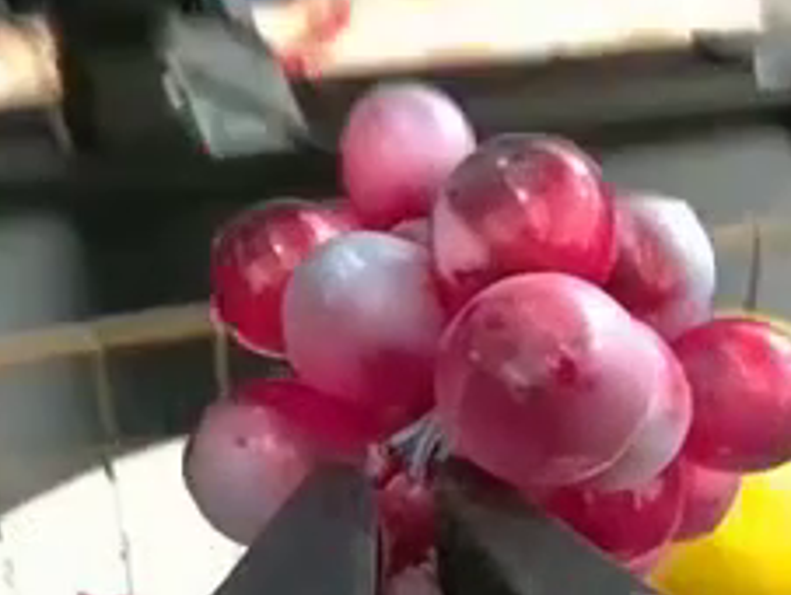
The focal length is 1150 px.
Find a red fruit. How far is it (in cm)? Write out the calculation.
Position in the image: (264, 243)
Edges: (230, 328), (301, 200)
Apparent size = √((301 − 230)² + (328 − 200)²) = 146 px
Physical size ≈ 1.8 cm
Depth = focal length × physical size ÷ apparent size = 1150 × 1.8 ÷ 146 = 14.2 cm
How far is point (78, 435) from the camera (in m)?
0.41
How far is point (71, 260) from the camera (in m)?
0.49
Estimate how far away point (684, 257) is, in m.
0.12
